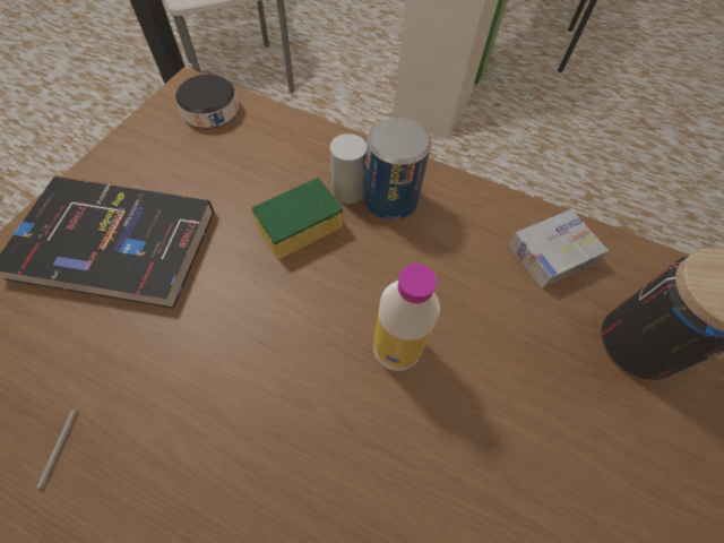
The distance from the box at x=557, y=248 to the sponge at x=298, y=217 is 31.4 cm.
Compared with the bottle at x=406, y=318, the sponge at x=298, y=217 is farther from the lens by 15.4 cm.
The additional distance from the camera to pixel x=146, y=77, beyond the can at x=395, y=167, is 155.5 cm.
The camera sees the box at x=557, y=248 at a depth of 52.2 cm.
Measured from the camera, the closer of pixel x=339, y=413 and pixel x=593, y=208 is pixel x=339, y=413.
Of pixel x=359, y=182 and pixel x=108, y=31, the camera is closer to pixel x=359, y=182.
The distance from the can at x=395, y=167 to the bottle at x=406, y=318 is 19.4 cm.
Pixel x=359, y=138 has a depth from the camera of 52.9 cm.
